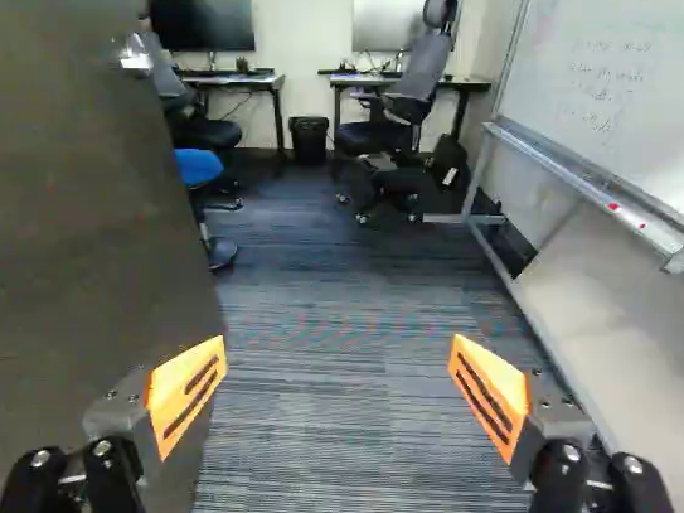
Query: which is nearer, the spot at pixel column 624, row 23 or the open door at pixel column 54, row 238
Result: The open door at pixel column 54, row 238.
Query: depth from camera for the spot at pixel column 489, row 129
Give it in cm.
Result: 161.6 centimeters.
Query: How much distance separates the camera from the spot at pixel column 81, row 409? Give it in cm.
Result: 43.3 centimeters.
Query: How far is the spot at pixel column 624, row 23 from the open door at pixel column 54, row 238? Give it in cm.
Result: 149.6 centimeters.
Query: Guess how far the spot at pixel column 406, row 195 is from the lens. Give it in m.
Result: 2.444 meters.
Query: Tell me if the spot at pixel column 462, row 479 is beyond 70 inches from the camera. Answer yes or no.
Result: No.
